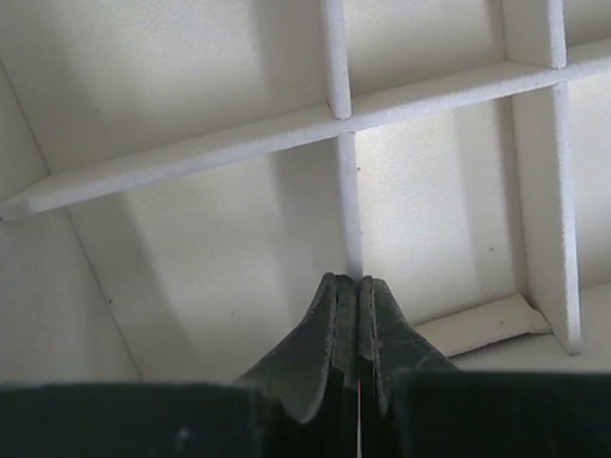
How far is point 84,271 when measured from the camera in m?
0.17

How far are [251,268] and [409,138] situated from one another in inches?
2.46

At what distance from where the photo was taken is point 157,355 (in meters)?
0.19

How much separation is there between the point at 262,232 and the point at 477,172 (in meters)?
0.07

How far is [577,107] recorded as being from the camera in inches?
6.41

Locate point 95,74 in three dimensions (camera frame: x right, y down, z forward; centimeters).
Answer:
(-5.6, -4.1, 15.7)

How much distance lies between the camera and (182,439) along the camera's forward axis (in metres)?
0.03

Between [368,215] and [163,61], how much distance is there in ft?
0.24

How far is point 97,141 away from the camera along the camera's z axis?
16.3cm

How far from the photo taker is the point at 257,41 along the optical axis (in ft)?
0.51

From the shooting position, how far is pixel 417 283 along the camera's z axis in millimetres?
181

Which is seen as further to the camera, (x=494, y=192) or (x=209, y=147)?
(x=494, y=192)

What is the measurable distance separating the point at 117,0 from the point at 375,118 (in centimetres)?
7.5

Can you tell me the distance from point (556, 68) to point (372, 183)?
0.06m

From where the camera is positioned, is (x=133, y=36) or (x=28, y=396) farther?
(x=133, y=36)

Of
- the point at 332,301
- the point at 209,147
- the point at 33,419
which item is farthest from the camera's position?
the point at 209,147

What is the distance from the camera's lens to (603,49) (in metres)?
0.14

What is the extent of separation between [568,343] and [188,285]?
4.51 inches

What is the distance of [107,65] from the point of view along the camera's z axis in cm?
15.6

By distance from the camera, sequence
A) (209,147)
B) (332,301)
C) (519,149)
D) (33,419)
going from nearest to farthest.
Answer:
(33,419) < (332,301) < (209,147) < (519,149)

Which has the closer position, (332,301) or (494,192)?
(332,301)

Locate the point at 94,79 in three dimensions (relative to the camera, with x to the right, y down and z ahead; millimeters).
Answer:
(-56, -40, 157)

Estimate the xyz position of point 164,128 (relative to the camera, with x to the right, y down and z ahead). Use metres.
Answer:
(-0.039, -0.028, 0.162)
